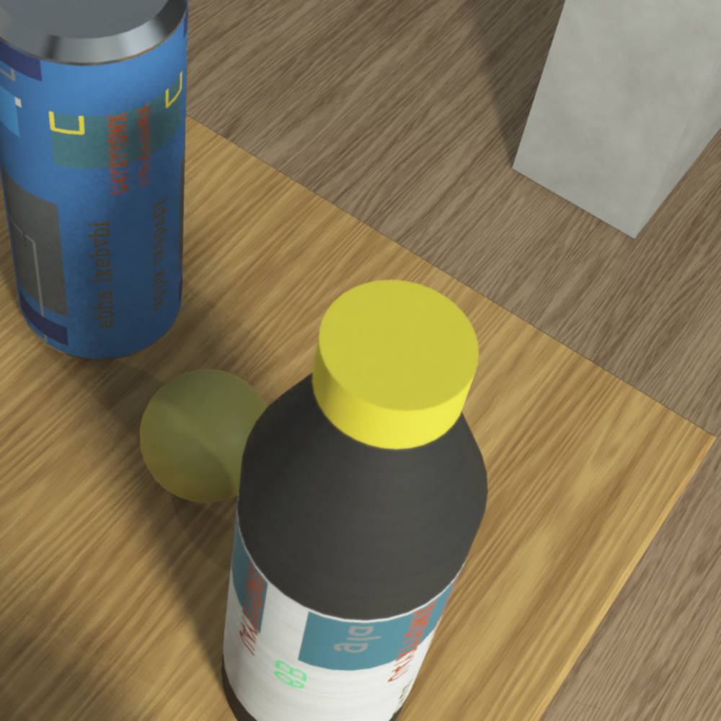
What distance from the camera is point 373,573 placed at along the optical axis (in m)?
0.262

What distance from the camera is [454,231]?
150.1 cm

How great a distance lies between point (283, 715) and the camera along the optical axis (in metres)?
0.329

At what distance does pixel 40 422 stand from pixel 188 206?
4.04 inches

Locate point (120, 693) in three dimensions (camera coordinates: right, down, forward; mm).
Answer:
(-66, 92, 358)

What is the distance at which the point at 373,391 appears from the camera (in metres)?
0.233

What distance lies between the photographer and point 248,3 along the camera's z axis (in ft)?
5.525

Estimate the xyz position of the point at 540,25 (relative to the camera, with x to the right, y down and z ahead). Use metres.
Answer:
(0.242, -0.450, 1.733)

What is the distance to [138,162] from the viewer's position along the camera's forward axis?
0.348 metres

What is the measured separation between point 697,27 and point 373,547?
1144 mm

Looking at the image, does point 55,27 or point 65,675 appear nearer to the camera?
point 55,27

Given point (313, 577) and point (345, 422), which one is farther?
point (313, 577)

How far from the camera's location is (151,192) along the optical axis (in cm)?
36.2

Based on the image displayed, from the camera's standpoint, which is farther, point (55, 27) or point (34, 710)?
point (34, 710)

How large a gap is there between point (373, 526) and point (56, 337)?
0.187 meters

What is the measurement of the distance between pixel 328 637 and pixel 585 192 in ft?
4.240

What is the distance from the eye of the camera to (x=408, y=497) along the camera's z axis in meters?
0.253
